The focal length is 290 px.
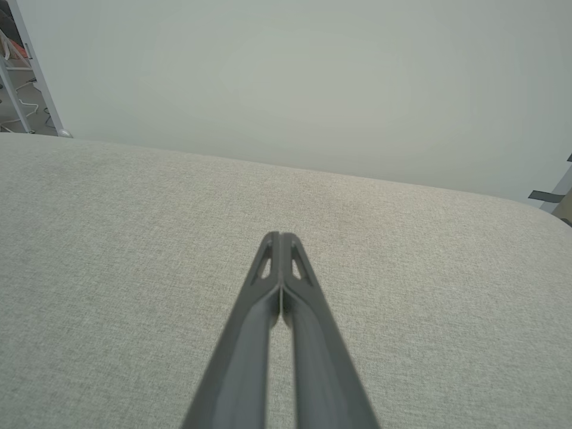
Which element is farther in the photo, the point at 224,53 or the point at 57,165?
the point at 224,53

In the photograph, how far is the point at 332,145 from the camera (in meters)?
0.631

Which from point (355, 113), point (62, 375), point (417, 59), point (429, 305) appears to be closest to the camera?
point (62, 375)

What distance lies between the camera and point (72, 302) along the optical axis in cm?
23.0

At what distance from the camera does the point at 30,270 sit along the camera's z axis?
24.9 centimetres

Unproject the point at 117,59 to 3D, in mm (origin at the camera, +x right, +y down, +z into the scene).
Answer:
(-367, -338, 606)

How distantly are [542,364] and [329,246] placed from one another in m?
0.197

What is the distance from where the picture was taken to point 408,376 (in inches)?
8.51

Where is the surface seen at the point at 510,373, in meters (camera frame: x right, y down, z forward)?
(0.172, 0.122, 0.227)

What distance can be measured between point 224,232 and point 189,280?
2.75 inches

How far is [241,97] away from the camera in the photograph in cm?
60.5

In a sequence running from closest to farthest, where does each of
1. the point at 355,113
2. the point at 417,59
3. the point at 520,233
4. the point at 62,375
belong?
the point at 62,375 → the point at 520,233 → the point at 417,59 → the point at 355,113

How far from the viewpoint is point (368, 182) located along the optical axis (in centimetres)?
45.3

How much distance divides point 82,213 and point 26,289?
4.04 inches

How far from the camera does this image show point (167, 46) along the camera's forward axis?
0.570 m

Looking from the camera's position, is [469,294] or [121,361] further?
[469,294]

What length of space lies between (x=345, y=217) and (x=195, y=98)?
460mm

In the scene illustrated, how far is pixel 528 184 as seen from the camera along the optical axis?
1.980ft

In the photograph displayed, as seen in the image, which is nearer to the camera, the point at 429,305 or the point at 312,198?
the point at 429,305

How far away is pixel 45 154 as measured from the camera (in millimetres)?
415

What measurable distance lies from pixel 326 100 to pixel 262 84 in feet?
0.432

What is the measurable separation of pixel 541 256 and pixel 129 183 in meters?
0.507

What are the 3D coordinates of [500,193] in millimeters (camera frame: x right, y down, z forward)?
(446, -44, 626)
